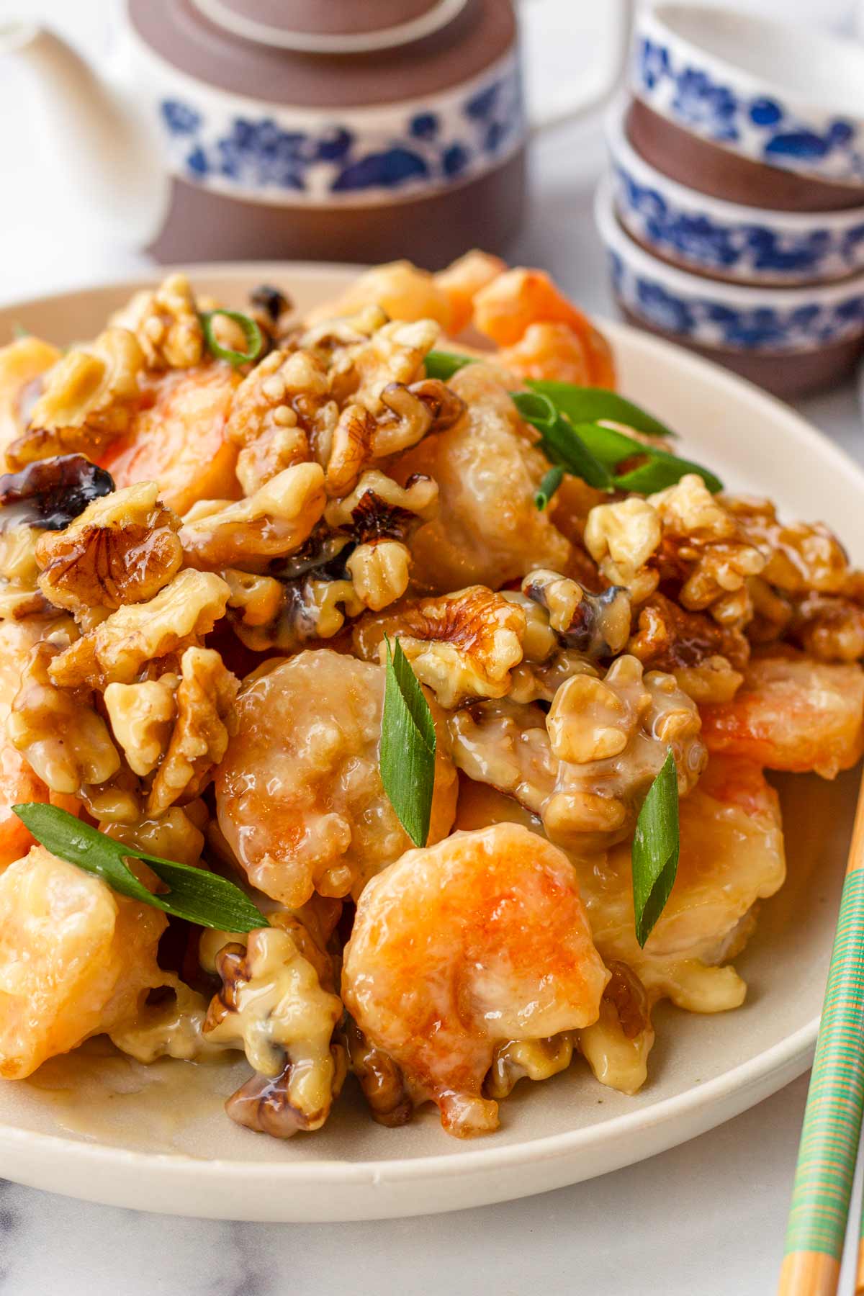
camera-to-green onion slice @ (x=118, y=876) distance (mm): 321
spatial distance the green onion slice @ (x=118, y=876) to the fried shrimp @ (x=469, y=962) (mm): 56
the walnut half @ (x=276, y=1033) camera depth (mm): 320
